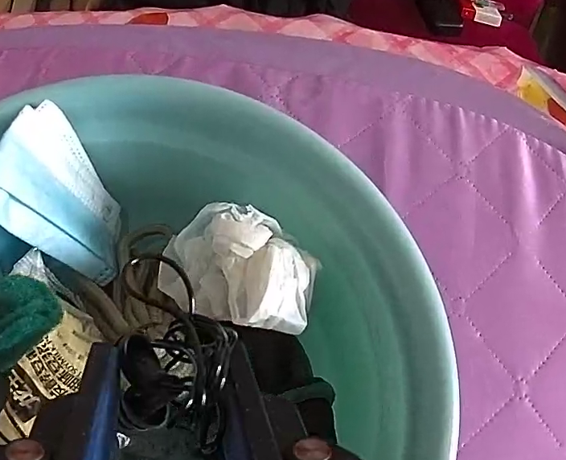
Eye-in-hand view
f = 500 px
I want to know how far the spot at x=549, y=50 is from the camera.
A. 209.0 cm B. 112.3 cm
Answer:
B
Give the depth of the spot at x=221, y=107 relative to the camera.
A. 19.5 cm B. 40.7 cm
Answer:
A
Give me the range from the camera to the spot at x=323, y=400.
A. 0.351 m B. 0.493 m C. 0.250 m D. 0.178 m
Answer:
D
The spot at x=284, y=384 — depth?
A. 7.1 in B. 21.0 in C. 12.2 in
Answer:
A
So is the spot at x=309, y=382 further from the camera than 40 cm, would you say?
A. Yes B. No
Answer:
B
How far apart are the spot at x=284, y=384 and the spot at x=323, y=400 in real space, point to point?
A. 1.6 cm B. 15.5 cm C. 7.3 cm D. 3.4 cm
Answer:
A
